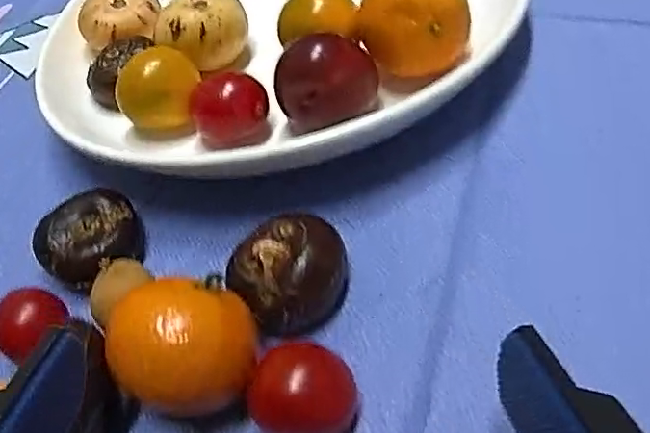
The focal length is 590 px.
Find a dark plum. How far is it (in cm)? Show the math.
Position in the image: (326, 80)
Edge pixels: (275, 95), (373, 63)
Apparent size = √((373 - 275)² + (95 - 63)²) = 103 px
Actual size ≈ 3.9 cm
Depth = focal length × actual size / apparent size = 590 × 3.9 / 103 = 22.3 cm
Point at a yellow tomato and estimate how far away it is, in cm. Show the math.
Position in the image: (159, 89)
Edge pixels: (152, 138), (161, 46)
Apparent size = √((161 - 152)² + (138 - 46)²) = 92 px
Actual size ≈ 4.1 cm
Depth = focal length × actual size / apparent size = 590 × 4.1 / 92 = 26.3 cm
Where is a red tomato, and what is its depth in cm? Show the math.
Position in the image: (230, 109)
Edge pixels: (193, 116), (269, 103)
Apparent size = √((269 - 193)² + (116 - 103)²) = 77 px
Actual size ≈ 3.1 cm
Depth = focal length × actual size / apparent size = 590 × 3.1 / 77 = 23.8 cm
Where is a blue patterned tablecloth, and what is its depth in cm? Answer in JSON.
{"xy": [636, 219], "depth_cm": 18.3}
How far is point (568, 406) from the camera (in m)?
0.084
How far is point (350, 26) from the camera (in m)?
0.244
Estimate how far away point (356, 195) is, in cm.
22.5
